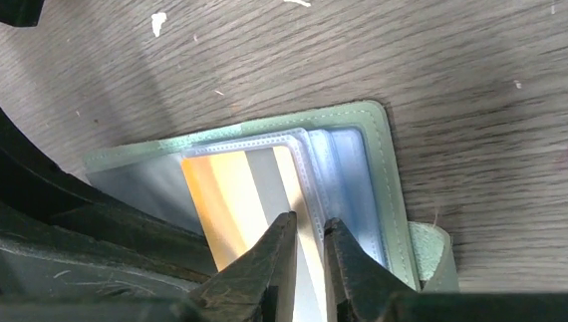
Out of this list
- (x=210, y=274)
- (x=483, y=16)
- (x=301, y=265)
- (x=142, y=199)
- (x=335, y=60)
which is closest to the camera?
(x=483, y=16)

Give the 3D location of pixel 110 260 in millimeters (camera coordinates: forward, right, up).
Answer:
(151, -59, -34)

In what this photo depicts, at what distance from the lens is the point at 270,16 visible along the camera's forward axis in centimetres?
14.4

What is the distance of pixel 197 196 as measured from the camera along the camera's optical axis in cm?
17.9

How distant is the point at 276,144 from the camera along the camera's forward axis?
150 millimetres

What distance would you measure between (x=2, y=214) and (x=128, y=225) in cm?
4.4

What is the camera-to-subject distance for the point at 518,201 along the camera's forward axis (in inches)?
4.61

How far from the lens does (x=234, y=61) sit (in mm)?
158

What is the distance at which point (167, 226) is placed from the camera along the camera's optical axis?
0.186 meters

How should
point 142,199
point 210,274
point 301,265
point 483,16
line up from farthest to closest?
point 142,199, point 210,274, point 301,265, point 483,16

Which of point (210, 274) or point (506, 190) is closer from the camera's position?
point (506, 190)

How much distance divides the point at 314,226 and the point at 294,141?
0.032 m

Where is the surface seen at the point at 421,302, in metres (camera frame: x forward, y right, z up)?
(0.033, 0.011, -0.011)

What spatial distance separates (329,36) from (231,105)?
0.163ft

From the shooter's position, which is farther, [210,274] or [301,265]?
[210,274]

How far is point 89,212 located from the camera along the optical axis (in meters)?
0.174

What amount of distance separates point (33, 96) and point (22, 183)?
0.097 meters

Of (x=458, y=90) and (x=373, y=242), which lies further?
(x=373, y=242)

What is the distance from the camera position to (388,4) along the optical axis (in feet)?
0.396

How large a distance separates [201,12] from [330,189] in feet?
0.259

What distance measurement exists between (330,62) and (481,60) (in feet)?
0.150

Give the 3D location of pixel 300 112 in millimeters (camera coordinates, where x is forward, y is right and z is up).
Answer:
(149, 6, 17)

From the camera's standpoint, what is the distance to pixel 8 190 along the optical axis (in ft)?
0.553
